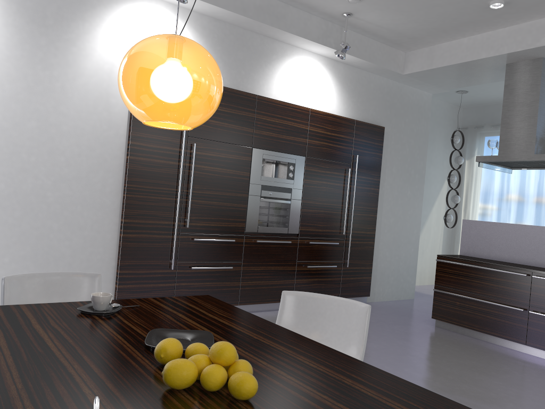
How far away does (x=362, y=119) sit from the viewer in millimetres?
6464

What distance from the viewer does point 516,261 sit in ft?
17.5

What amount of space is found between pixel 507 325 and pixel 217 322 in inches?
160

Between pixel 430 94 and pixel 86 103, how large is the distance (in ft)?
17.0

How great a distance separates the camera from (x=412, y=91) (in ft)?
23.2

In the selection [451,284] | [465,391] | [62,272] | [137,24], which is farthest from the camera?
[451,284]

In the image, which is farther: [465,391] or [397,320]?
[397,320]

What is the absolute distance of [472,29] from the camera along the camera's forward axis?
216 inches

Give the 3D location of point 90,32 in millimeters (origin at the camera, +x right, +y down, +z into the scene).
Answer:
(-1658, -1571, 4307)

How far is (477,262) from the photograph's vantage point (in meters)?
5.21

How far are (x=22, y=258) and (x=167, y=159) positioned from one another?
1584 millimetres

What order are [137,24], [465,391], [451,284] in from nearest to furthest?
[465,391] → [137,24] → [451,284]

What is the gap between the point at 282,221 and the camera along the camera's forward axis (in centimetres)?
566

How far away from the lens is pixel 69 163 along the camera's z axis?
168 inches

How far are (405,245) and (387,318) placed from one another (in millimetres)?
1649

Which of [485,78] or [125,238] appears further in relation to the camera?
[485,78]

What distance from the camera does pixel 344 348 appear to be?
8.15 ft

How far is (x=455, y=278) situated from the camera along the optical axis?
17.8ft

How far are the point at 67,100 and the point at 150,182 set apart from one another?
1043 millimetres

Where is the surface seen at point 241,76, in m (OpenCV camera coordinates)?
(-0.34, -1.43, 5.28)

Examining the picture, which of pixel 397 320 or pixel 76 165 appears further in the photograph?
pixel 397 320

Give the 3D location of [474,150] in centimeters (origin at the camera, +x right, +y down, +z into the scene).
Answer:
(386, -102, 902)

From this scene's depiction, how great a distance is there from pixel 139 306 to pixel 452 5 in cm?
450
